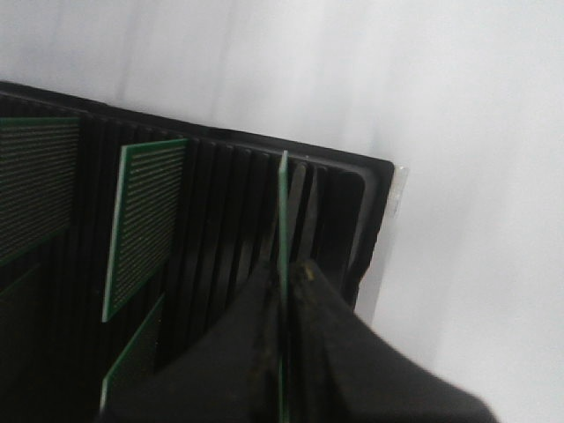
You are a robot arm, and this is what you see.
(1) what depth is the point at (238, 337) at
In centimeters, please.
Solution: 7.6 centimeters.
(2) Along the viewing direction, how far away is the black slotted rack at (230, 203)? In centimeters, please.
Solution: 20.9 centimeters.
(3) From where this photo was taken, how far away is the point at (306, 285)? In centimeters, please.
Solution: 9.8 centimeters.
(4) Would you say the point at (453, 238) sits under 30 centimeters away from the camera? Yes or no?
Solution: Yes.
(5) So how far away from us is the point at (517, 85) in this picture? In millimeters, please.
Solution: 199 millimeters.
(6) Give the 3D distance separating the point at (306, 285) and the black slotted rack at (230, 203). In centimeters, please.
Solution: 11.6 centimeters.
